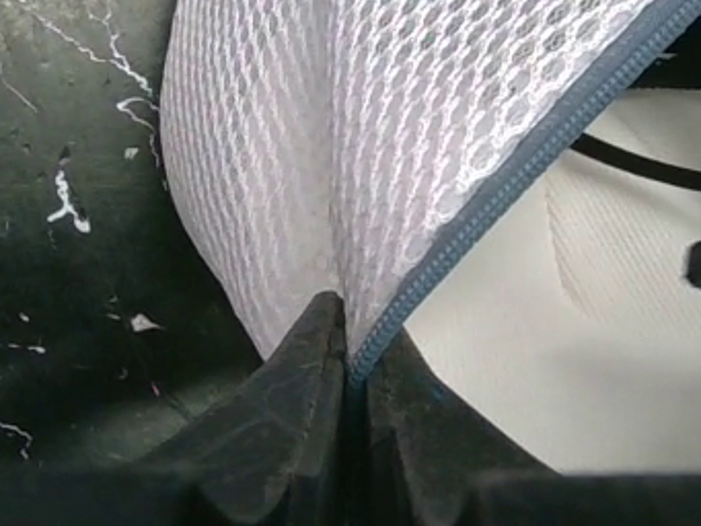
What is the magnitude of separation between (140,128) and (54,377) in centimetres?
6.5

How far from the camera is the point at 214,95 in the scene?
0.572 feet

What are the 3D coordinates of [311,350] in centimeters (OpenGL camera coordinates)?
(-0.5, -1.1, -11.8)

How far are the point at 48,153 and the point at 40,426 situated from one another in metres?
0.067

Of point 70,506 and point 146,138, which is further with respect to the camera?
point 146,138

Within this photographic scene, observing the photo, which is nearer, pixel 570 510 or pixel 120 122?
pixel 570 510

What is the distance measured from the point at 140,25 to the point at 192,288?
6.7 centimetres

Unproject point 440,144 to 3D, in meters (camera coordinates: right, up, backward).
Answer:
(0.012, 0.016, -0.116)

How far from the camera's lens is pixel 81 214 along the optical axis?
218 mm

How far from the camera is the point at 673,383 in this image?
8.58 inches

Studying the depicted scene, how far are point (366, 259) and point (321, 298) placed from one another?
2.3 cm

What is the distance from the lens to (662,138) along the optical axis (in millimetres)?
233

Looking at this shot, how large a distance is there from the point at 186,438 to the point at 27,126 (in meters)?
0.145

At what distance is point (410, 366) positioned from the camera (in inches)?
4.41

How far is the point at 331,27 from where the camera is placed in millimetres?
141

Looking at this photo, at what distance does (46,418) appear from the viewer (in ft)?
0.730

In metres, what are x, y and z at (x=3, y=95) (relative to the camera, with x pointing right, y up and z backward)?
(-0.082, 0.040, -0.209)

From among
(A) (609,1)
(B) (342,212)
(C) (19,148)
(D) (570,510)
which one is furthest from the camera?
(C) (19,148)

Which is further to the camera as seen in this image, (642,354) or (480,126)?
(642,354)

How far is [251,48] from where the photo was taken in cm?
16.3

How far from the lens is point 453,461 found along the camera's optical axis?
83mm

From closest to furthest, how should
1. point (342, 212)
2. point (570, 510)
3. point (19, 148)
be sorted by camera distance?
point (570, 510), point (342, 212), point (19, 148)

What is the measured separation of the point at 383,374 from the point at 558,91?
4.1 cm
